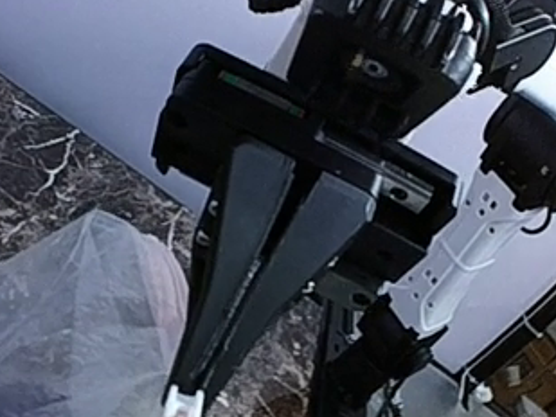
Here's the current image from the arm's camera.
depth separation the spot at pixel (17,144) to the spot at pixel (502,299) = 0.221 meters
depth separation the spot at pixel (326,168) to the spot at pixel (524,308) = 0.705 meters
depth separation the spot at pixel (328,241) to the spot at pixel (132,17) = 0.607 meters
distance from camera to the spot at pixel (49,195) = 0.645 meters
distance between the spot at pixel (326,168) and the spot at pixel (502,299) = 0.791 meters
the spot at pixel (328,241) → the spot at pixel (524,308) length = 0.813 meters
